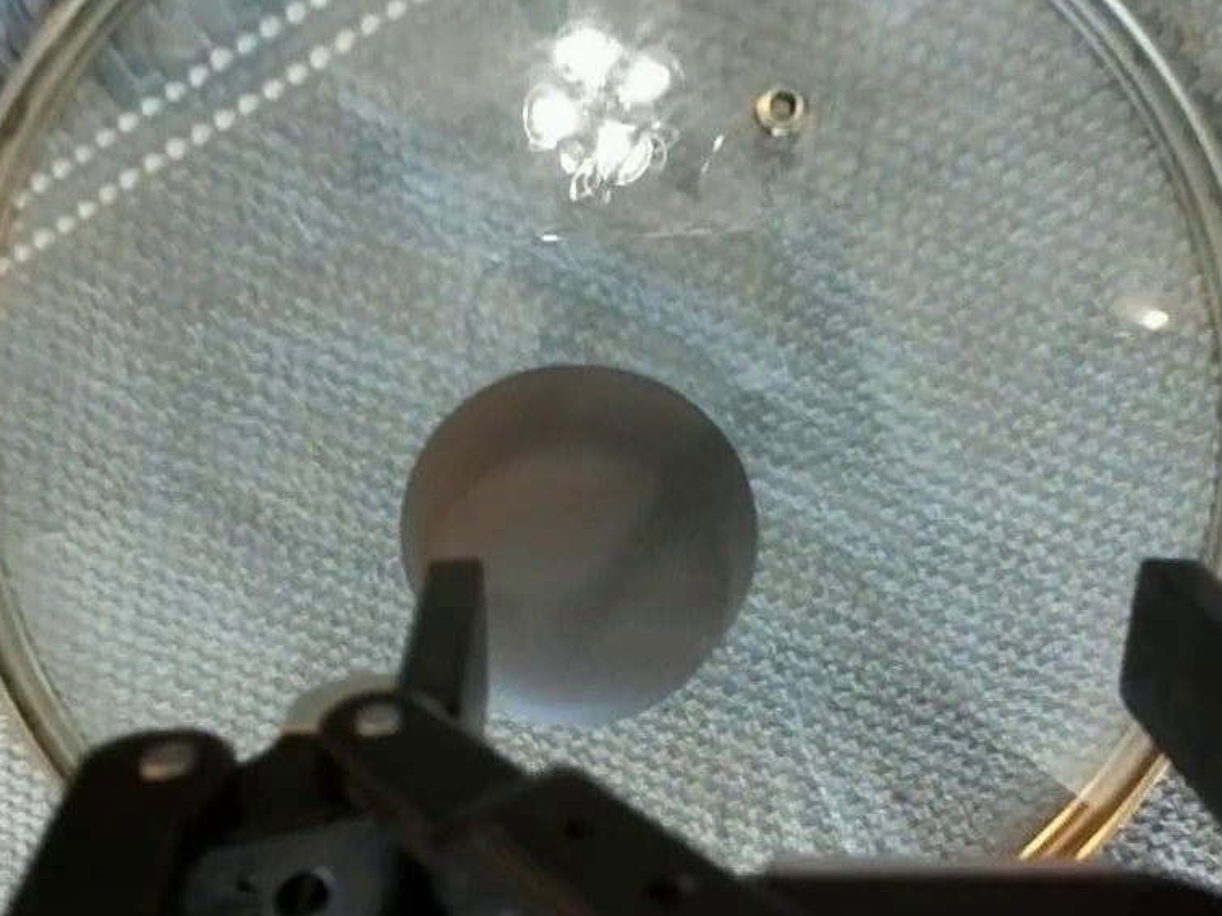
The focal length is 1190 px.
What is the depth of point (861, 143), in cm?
22.0
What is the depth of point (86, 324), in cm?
23.6
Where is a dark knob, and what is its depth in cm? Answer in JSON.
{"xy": [609, 541], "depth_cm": 19.2}
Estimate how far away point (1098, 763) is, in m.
0.255
